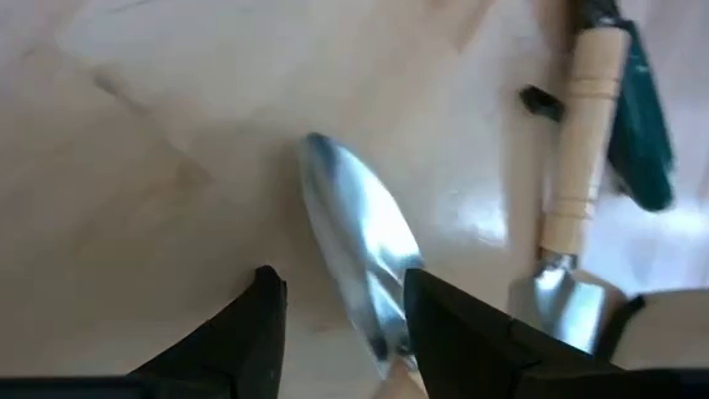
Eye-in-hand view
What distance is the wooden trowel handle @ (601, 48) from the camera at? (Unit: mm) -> 162 mm
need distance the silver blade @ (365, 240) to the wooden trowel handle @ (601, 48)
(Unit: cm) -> 13 cm
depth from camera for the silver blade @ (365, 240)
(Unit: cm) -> 11 cm
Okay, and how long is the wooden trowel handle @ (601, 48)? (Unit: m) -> 0.09 m
